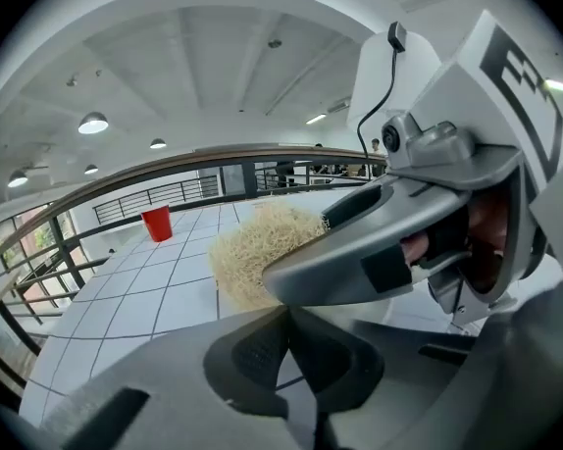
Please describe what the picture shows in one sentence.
The picture shows a wide-angle view of a white tiled surface holding a red object and a pale fibrous bundle, with grey gripper equipment in the foreground and a railing in a bright indoor space behind.
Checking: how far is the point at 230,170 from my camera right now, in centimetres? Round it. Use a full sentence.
From where the picture was taken, the point at 230,170 is about 642cm away.
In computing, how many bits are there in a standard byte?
Eight bits
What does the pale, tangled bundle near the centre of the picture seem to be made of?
It seems to be made of thin, dry, straw-like fibres.
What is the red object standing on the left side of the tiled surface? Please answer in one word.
Cup
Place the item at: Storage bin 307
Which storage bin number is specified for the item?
Storage bin 307
